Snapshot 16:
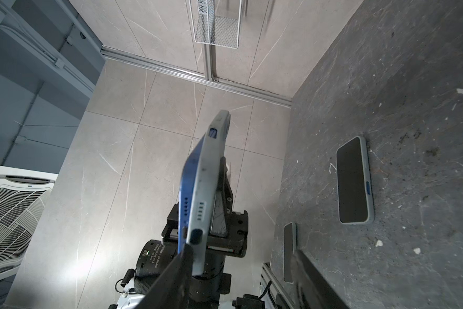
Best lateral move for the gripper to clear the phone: left.
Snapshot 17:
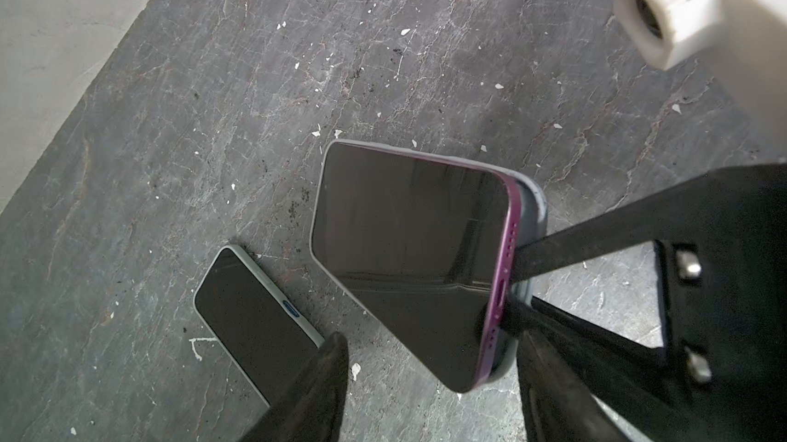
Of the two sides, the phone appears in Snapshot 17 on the left.
